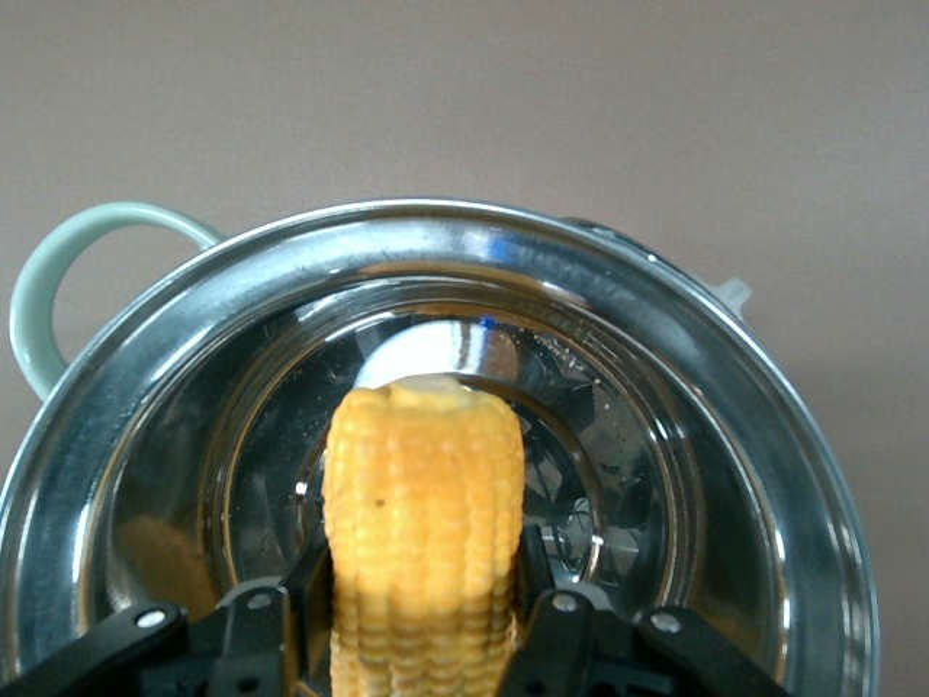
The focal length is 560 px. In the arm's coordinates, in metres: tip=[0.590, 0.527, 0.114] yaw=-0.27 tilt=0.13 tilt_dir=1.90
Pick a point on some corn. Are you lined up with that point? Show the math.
Corn: at (424, 478)
Going straight down, the gripper lands at: (431, 555)
Gap right in the image ≈ 0.003 m
Gap up in the image ≈ 0.031 m
Image right, in the arm's axes = (cos(yaw), sin(yaw)) = (cos(-0.27), sin(-0.27)) = (0.964, -0.267)
Image up, in the arm's axes = (-sin(yaw), cos(yaw)) = (0.267, 0.964)
Move = gap right × image right + gap up × image up = 0.003 × (0.964, -0.267) + 0.031 × (0.267, 0.964) = (0.011, 0.029) m
Target = tip + move = (0.590, 0.527) + (0.011, 0.029) = (0.601, 0.556) m
Distance to move = √(0.011² + 0.029²) = 0.031 m
Lined up (within 0.02 m)? 0.031 ≥ 0.02, so no
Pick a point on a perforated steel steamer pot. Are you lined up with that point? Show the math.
Perforated steel steamer pot: at (685, 485)
Going straight down, the gripper lands at: (431, 555)
Gap right in the image ≈ 0.084 m
Gap up in the image ≈ 0.012 m
Image right, in the arm's axes = (cos(yaw), sin(yaw)) = (cos(-0.27), sin(-0.27)) = (0.964, -0.267)
Image up, in the arm's axes = (-sin(yaw), cos(yaw)) = (0.267, 0.964)
Move = gap right × image right + gap up × image up = 0.084 × (0.964, -0.267) + 0.012 × (0.267, 0.964) = (0.084, -0.011) m
Target = tip + move = (0.590, 0.527) + (0.084, -0.011) = (0.674, 0.516) m
Distance to move = √(0.084² + (-0.011)²) = 0.085 m
Lined up (within 0.02 m)? 0.085 ≥ 0.02, so no
